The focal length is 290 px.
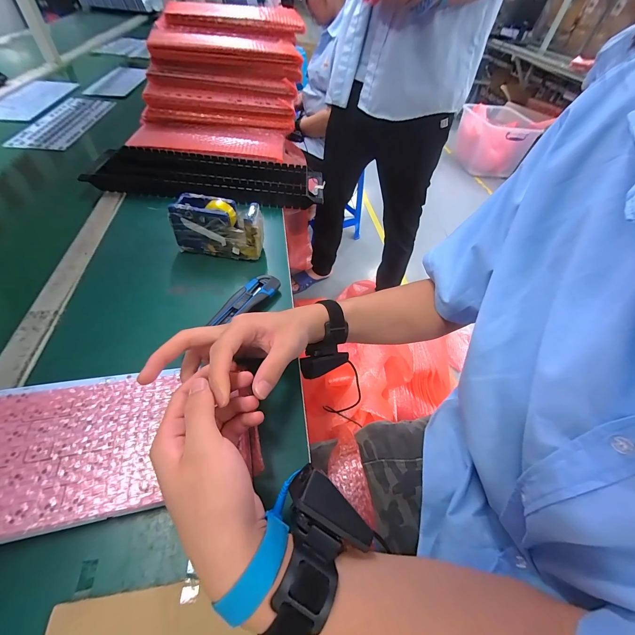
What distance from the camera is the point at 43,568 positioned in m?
0.23

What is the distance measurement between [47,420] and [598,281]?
18.64 inches

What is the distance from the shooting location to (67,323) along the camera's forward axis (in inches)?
14.55

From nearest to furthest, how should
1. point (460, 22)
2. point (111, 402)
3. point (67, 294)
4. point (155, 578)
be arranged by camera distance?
point (155, 578) < point (111, 402) < point (67, 294) < point (460, 22)

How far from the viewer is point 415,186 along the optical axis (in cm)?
99.4

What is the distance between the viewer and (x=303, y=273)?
4.829 feet

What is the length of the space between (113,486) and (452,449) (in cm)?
40.1

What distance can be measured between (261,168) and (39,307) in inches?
18.44

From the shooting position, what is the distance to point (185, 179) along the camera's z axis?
21.89 inches

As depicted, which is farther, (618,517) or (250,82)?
(250,82)

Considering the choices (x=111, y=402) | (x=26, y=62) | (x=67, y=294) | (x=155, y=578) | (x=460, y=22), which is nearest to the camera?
(x=155, y=578)

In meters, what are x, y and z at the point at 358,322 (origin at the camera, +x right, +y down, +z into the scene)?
(0.054, 0.007, 0.386)

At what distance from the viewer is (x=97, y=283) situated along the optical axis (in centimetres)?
41.8

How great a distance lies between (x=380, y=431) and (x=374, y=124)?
82.5cm

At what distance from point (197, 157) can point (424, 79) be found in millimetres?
586

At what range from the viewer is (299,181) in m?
0.64

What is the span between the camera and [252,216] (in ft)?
1.40

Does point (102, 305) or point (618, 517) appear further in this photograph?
point (102, 305)

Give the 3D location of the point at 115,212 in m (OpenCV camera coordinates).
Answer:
(-0.364, -0.189, 0.520)

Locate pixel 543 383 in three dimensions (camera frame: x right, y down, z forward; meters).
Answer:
(0.189, 0.055, 0.241)

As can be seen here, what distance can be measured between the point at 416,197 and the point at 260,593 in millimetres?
1111

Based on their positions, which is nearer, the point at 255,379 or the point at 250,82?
the point at 255,379

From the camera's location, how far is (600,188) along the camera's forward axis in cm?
21.3
